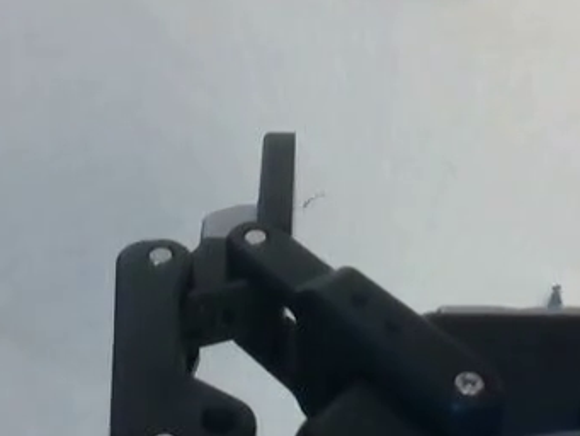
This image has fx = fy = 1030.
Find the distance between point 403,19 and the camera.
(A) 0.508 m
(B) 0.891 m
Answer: (A) 0.508 m
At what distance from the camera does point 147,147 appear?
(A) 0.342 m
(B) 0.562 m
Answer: (B) 0.562 m
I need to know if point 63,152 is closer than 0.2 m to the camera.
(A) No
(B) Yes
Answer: (A) No
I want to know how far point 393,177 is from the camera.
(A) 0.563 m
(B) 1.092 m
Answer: (A) 0.563 m
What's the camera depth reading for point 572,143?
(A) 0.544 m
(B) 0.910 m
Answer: (A) 0.544 m
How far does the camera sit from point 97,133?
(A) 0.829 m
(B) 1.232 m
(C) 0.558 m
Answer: (C) 0.558 m
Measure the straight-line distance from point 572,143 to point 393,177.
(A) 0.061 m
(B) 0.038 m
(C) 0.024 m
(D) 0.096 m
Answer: (D) 0.096 m
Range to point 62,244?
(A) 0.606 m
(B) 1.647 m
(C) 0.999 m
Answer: (A) 0.606 m
